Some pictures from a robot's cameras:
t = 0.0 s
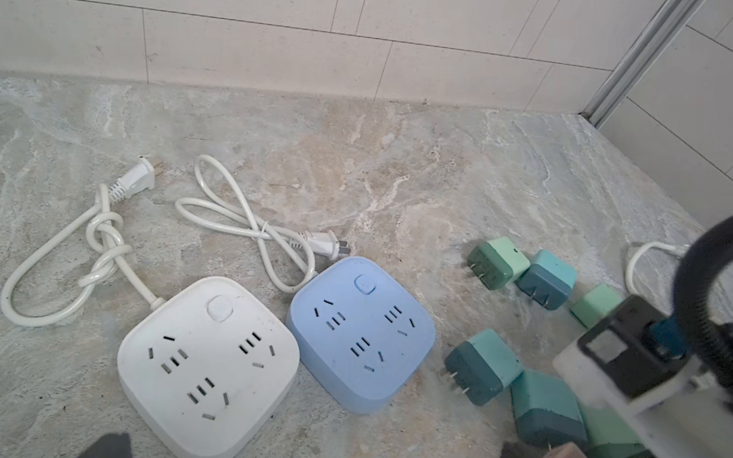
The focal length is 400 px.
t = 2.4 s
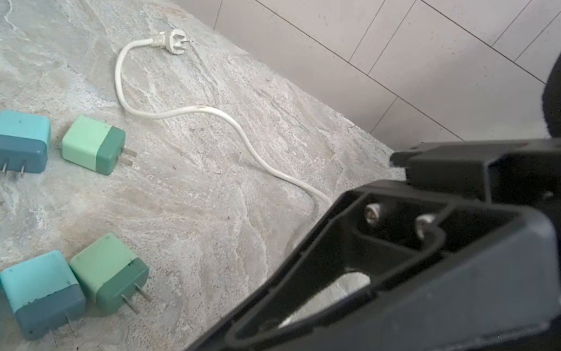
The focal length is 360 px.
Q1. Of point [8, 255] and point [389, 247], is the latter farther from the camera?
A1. No.

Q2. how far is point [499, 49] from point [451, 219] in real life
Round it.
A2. Estimated: 0.57 metres.

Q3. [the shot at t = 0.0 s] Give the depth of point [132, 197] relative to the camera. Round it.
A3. Approximately 0.34 metres.

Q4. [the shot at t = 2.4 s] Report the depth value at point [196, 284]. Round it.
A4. 0.32 metres.

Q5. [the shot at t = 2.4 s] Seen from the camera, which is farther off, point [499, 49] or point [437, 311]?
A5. The more distant is point [499, 49].

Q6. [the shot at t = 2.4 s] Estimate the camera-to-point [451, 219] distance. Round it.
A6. 0.09 metres or so.

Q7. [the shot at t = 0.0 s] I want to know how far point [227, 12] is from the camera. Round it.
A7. Maybe 0.47 metres.

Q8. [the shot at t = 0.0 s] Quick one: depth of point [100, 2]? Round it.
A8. It's roughly 0.41 metres from the lens.

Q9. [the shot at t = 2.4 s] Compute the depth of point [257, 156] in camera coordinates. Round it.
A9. Approximately 0.45 metres.

